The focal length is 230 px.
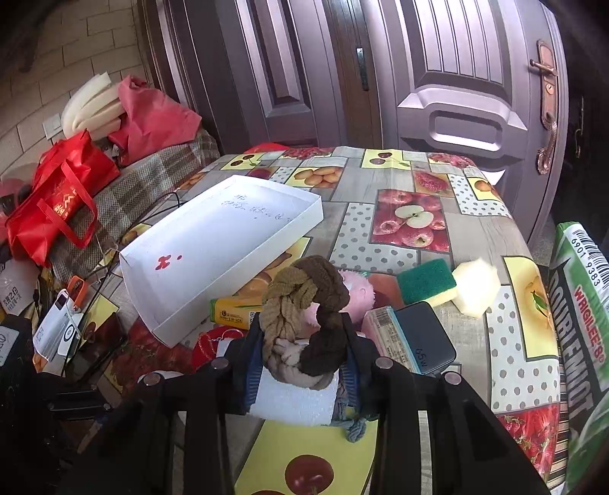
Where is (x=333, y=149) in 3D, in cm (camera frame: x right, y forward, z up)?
(8.9, 59.9, 29.8)

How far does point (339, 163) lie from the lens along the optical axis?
53.7cm

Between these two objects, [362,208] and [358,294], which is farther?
[362,208]

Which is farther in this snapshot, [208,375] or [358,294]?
[358,294]

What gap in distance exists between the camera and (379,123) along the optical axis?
0.616m

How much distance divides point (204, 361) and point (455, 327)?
24.9 centimetres

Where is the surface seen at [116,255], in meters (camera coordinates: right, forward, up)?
(-0.398, 0.389, 0.004)

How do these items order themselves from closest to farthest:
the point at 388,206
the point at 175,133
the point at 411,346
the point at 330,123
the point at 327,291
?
the point at 327,291, the point at 411,346, the point at 388,206, the point at 175,133, the point at 330,123

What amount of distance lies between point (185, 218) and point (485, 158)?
96.8 centimetres

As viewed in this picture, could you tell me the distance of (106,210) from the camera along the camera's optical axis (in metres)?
0.499

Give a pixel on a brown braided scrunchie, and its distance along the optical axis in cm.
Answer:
(305, 305), 9.7 cm

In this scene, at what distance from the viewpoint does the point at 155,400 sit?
53mm

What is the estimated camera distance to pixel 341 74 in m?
0.543

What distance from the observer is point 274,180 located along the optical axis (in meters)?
0.528

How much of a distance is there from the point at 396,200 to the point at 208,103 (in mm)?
801

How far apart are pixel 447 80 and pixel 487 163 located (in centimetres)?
33.9

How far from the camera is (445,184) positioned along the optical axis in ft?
1.339

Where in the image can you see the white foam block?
(297, 400)

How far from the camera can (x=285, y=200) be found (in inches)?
16.35
